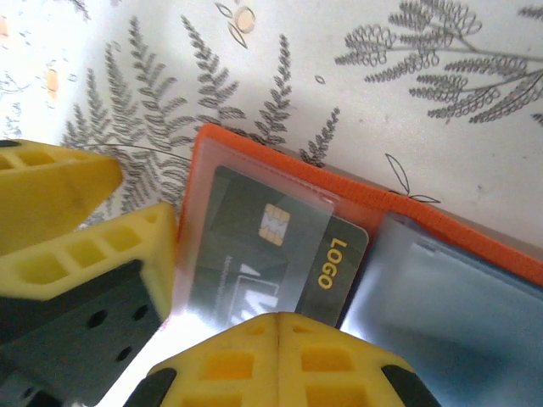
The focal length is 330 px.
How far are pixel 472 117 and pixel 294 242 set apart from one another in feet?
0.175

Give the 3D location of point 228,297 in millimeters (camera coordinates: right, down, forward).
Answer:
(-15, 31, 108)

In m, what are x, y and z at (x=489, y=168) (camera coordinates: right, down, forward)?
(0.051, -0.008, 0.077)

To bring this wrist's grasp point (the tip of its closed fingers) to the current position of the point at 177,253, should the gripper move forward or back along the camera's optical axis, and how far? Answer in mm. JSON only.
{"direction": "forward", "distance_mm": 32}

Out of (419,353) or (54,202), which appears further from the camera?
(54,202)

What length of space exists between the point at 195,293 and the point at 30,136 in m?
0.158

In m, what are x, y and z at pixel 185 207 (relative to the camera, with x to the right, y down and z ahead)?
(-0.033, 0.002, 0.123)

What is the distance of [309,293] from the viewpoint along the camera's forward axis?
92 millimetres

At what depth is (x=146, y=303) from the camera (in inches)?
4.14

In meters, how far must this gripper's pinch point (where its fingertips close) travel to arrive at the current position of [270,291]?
0.011

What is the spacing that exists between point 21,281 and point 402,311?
0.306 ft

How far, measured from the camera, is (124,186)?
0.501ft

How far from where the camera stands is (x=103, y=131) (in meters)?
0.155

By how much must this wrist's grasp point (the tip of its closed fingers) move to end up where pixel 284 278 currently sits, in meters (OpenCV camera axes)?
(0.002, -0.014, 0.002)

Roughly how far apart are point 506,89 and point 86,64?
16.6 centimetres

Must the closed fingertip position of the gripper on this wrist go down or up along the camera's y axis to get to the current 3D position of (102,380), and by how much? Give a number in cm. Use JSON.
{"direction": "down", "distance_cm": 2.1}

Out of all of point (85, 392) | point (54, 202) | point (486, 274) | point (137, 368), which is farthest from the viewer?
point (137, 368)

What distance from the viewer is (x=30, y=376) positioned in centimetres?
8.2

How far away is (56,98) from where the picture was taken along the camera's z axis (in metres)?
0.173

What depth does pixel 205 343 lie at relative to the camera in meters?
0.074

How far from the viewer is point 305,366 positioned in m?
0.072

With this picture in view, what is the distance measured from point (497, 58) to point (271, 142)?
63 mm

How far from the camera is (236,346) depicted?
0.072 meters

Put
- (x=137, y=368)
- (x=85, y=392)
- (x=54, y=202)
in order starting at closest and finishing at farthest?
(x=85, y=392) < (x=54, y=202) < (x=137, y=368)

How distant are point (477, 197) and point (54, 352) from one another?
0.110 meters

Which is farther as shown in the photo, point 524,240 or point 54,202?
point 54,202

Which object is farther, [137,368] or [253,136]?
[137,368]
